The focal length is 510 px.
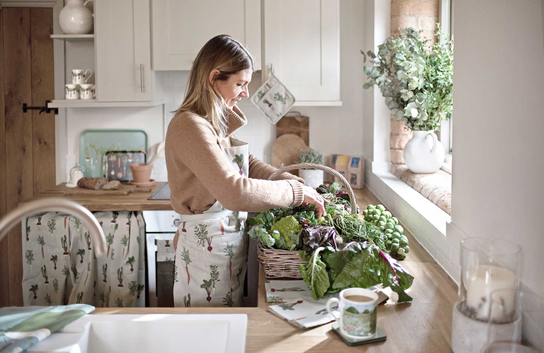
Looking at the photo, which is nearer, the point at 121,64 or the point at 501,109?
the point at 501,109

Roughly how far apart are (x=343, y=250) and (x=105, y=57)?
221cm

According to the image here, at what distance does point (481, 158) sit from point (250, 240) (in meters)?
1.52

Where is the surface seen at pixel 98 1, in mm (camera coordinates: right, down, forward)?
(-1025, -1033, 2998)

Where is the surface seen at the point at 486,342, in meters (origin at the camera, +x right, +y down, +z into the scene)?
(0.46, 0.36, 1.08)

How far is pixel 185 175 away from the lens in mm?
1688

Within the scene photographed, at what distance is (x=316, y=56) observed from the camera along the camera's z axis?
3.07 metres

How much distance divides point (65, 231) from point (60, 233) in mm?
27

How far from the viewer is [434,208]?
2131 millimetres

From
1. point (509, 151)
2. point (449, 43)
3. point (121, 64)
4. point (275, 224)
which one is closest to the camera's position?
point (509, 151)

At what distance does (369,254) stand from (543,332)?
47cm

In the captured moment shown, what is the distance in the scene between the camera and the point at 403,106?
262 centimetres

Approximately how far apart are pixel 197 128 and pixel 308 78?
1659 millimetres

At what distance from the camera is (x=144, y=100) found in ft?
10.1

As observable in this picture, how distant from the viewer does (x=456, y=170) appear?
63.4 inches

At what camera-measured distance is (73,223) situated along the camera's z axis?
9.02 feet

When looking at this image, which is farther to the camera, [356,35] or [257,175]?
[356,35]

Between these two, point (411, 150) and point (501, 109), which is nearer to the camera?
point (501, 109)

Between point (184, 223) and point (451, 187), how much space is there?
921mm

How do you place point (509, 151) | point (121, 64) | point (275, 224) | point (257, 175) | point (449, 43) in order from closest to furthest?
point (509, 151)
point (275, 224)
point (257, 175)
point (449, 43)
point (121, 64)

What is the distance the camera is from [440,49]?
248cm

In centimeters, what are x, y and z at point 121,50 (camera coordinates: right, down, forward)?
(-90, -76, 304)

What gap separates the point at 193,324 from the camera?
1.37 m
